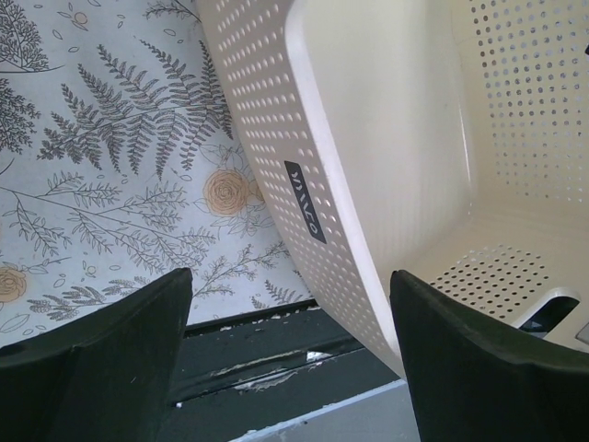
Input: How far does the hand have to reach forward to get level with the floral cloth near (82, 189)?
Output: ~12.4 centimeters
Input: Going 17 centimeters along the direction the fingers point: short of the basket near (448, 140) still? (Y/N)
Output: Y
Input: To get my fingers lined up with the basket near (448, 140), which way and how far do I move sideways?
Output: right by 16.6 centimeters
Input: If I wanted my jaws lined up with the floral cloth near (82, 189), how far would I slide sideways?
Output: left by 15.6 centimeters
